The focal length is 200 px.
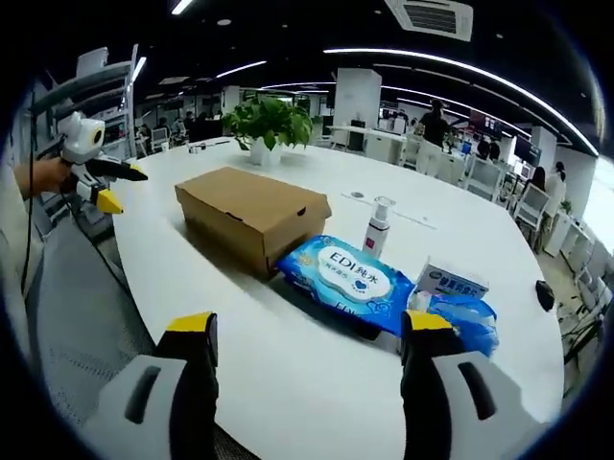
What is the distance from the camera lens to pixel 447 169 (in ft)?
7.613

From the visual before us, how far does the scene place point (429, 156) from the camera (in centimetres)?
227.3

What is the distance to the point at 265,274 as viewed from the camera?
29.4 centimetres

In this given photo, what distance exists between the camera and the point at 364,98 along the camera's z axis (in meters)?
4.627

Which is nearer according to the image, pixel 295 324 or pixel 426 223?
pixel 295 324

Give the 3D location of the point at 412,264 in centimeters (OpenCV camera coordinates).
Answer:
(19.4, 7.2, 33.9)

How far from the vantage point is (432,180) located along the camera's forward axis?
33.21 inches

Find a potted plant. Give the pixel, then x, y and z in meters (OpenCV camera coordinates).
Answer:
(267,123), at (-0.155, -0.390, 0.681)

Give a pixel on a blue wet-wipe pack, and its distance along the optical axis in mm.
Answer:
(349, 277), 254 mm

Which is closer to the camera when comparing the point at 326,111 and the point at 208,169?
the point at 208,169

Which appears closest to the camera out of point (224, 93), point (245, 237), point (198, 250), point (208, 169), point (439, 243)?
point (245, 237)

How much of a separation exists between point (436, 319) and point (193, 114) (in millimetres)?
6906

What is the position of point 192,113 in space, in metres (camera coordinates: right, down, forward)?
(-3.571, -3.486, 4.767)

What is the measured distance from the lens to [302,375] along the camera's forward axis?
17.8cm

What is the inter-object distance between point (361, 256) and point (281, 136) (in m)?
0.596

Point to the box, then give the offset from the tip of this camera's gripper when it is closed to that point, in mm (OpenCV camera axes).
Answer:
[251, 213], offset (-93, -75, 157)

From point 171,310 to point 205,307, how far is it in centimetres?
5.7

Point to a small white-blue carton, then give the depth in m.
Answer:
(451, 282), 0.234 m

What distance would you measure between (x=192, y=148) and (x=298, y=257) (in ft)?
4.088

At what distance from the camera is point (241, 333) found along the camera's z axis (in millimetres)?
215

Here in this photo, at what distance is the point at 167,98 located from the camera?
160.21 inches

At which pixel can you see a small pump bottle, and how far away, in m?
(379, 225), 0.285 m
